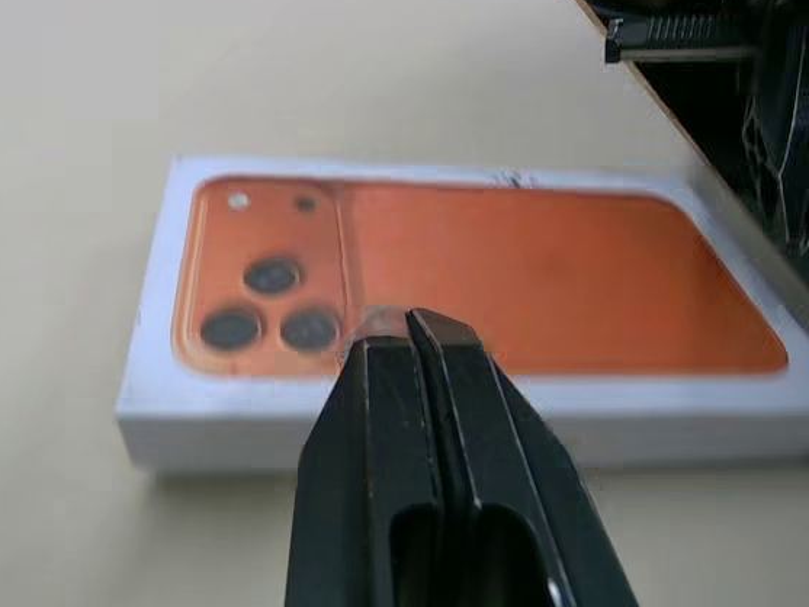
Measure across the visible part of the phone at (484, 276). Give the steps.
Real size: about 14.1 cm
Edges: (180, 276), (731, 276)
Size in pixels = 731 - 180 = 551 px
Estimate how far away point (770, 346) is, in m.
0.14
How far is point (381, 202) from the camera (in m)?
0.16
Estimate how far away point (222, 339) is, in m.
0.12
